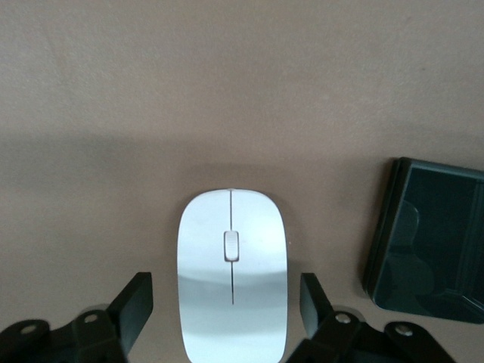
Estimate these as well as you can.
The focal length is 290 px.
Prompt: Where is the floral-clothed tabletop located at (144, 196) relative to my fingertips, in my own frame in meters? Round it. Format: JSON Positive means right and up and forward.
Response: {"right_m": null, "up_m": null, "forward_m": null}

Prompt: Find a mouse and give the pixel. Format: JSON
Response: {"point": [232, 276]}

